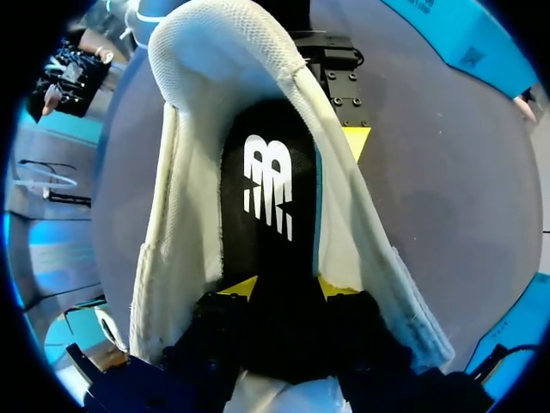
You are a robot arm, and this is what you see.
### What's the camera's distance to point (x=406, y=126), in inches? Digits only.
4.8

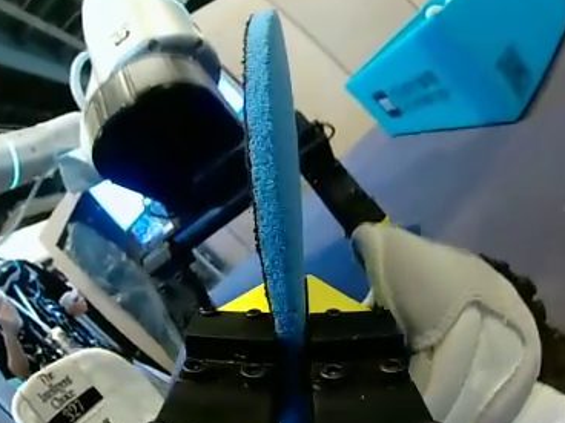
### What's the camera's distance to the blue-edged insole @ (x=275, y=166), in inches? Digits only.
2.9

